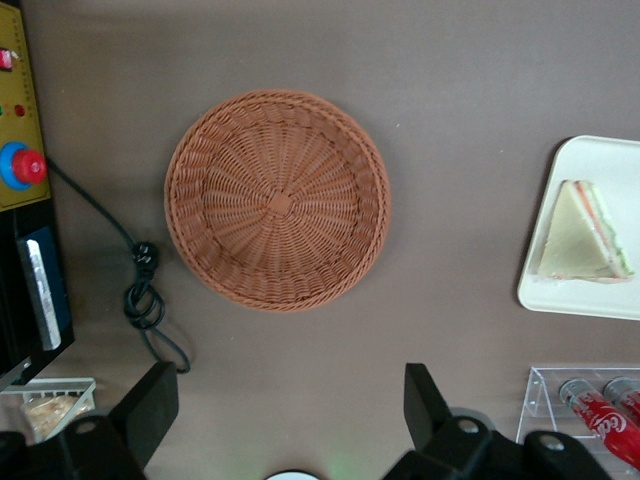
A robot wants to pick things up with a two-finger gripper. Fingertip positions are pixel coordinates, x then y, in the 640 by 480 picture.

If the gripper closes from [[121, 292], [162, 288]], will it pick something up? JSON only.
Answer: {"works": true}

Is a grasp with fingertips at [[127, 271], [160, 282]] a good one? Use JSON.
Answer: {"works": true}

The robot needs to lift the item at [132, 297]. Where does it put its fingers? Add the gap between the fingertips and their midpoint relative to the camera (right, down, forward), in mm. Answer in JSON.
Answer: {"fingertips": [[114, 285], [170, 289]], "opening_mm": 86, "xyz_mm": [-273, 64, 586]}

